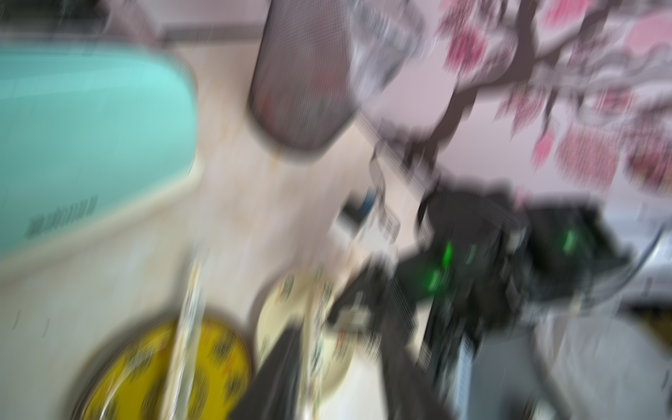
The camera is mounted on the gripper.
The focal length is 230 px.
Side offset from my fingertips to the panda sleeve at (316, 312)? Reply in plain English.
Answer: Just about 1.2 in left.
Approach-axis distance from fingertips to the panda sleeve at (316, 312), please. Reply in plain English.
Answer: Something like 6.7 in.
